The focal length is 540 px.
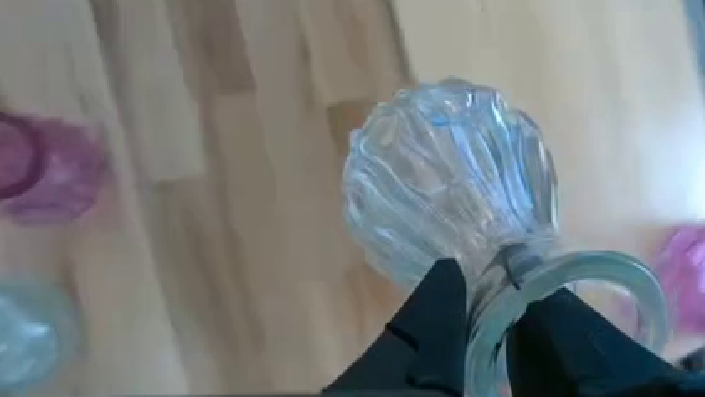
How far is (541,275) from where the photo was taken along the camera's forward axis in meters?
0.088

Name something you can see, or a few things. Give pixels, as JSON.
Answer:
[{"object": "clear ribbed glass vase", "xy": [451, 193]}]

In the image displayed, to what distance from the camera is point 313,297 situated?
0.391 metres

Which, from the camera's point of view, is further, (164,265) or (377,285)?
(377,285)

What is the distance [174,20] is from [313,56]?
0.306 feet

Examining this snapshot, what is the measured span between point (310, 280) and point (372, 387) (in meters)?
0.334

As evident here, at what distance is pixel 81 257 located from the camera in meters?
0.355

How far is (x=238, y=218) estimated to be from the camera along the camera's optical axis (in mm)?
380

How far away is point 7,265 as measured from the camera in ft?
1.132

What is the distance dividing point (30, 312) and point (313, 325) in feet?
0.551

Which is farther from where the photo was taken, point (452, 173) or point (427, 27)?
point (427, 27)

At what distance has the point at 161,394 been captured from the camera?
36.2 cm

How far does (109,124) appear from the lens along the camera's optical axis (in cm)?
36.3

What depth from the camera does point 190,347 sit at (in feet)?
1.208

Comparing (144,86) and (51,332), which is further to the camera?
(144,86)

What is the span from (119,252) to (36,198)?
76 mm

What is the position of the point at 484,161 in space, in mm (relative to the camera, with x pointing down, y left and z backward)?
(-8, -31, -123)

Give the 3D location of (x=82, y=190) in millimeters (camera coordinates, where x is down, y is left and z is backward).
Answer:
(-5, 141, -310)
